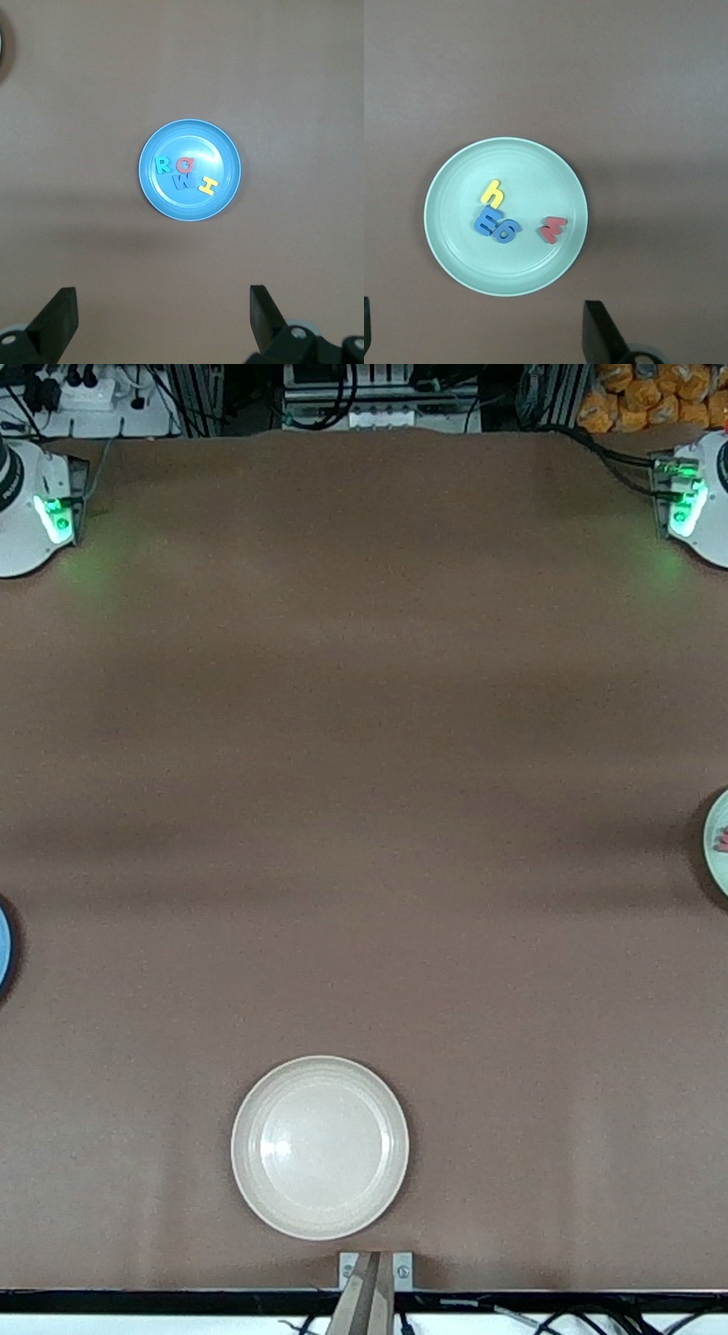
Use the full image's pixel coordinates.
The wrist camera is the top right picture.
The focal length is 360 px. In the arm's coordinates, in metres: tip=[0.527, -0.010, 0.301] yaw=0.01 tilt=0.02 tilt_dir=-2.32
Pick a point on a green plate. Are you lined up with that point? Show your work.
Green plate: at (461, 262)
Going straight down, the gripper lands at: (495, 207)
Gap right in the picture ≈ -0.046 m
Gap up in the picture ≈ -0.074 m
Picture right, in the arm's axes = (cos(yaw), sin(yaw)) = (cos(0.01), sin(0.01)) = (1.000, 0.010)
Picture up, in the arm's axes = (-sin(yaw), cos(yaw)) = (-0.010, 1.000)
Move = gap right · picture right + gap up · picture up = -0.046 · (1.000, 0.010) + (-0.074) · (-0.010, 1.000) = (-0.045, -0.074) m
New position = tip + move = (0.527, -0.010) + (-0.045, -0.074) = (0.482, -0.084) m
Length of the move = √((-0.045)² + (-0.074)²) = 0.087 m
Lined up (within 0.02 m)? 0.087 ≥ 0.02, so no
